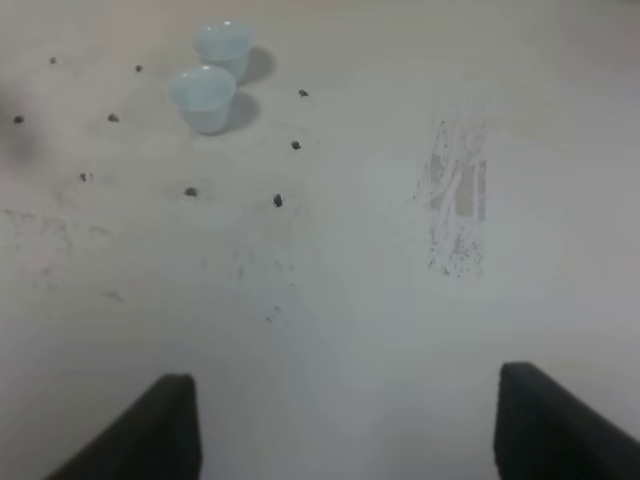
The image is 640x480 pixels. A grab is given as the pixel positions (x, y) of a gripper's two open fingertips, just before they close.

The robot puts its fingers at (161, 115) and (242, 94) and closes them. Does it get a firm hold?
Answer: Yes

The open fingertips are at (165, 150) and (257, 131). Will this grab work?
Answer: No

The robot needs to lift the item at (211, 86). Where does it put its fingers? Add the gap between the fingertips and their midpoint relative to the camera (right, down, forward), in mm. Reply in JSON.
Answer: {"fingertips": [[160, 118], [249, 103]], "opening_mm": 85, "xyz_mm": [-110, -108, 483]}

